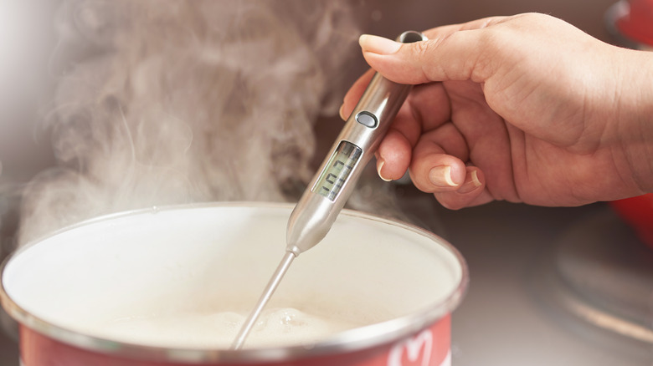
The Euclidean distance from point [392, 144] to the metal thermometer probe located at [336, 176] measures 8.4 cm.
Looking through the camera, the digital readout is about 40.8 cm away.
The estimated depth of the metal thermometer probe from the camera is 40.5 cm.
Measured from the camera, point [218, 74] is 57.4 cm away.
